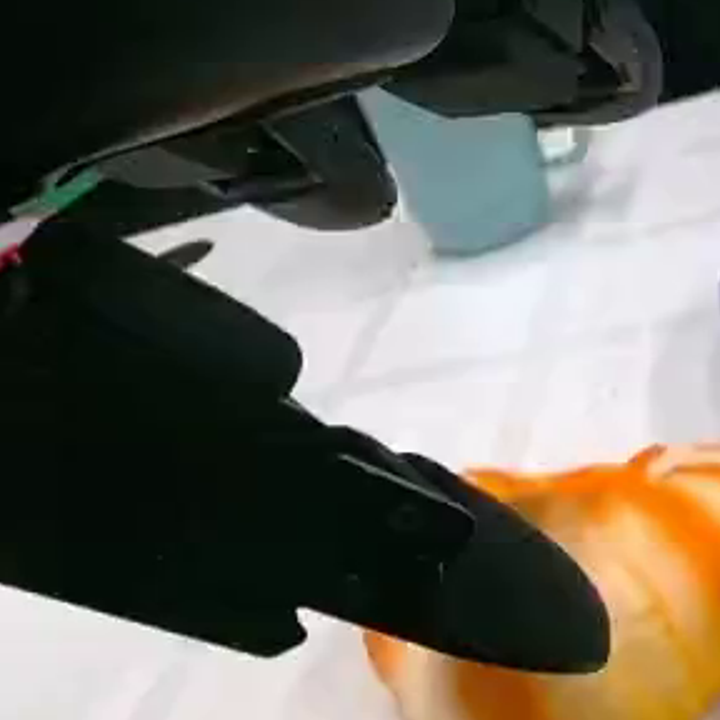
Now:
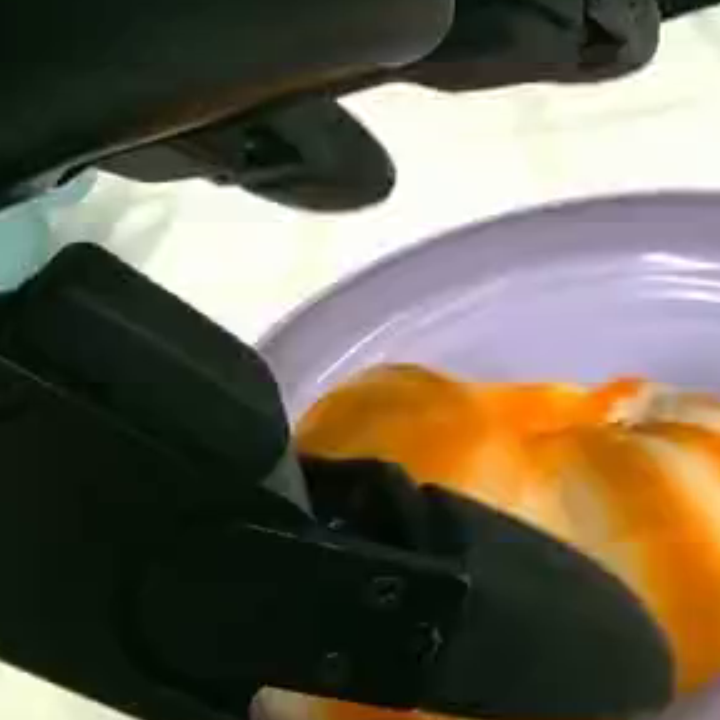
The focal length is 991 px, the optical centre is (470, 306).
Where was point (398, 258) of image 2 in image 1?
out of view
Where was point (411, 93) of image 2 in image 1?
out of view
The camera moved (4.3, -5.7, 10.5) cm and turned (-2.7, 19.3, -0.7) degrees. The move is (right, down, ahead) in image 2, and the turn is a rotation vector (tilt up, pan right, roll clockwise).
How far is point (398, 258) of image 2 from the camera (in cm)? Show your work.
Same point in image 1: out of view, so can't triangulate
Estimated depth ≈ 28.2 cm
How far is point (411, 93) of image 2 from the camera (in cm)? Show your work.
Same point in image 1: out of view, so can't triangulate
Estimated depth ≈ 46.7 cm
